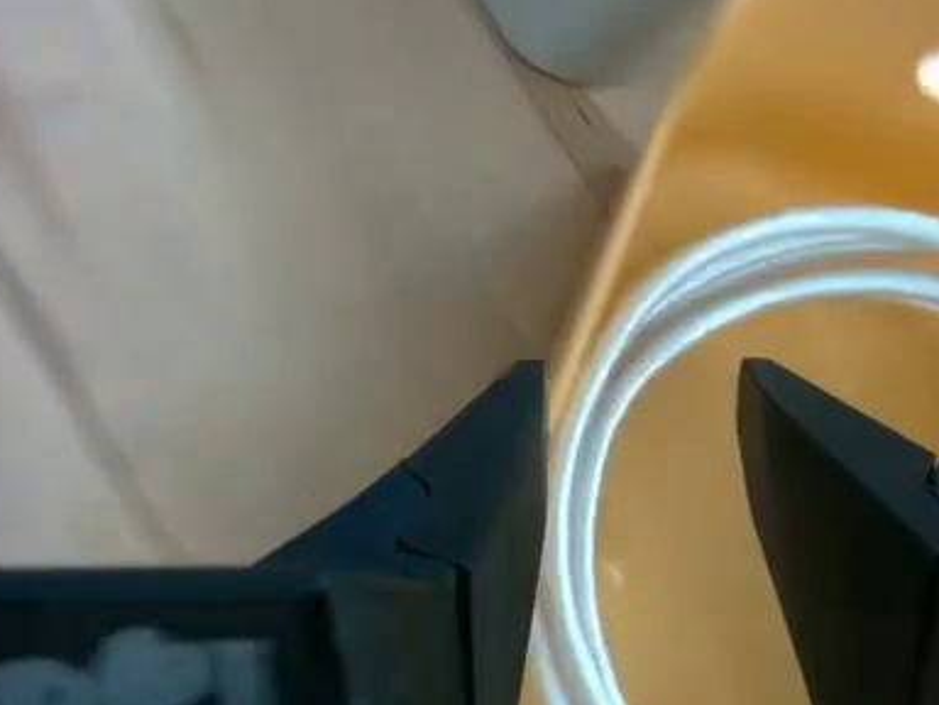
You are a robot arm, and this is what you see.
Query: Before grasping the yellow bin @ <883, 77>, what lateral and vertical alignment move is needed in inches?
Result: 2.1 inches right and 1.3 inches up
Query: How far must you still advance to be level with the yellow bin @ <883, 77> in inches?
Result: about 3.1 inches
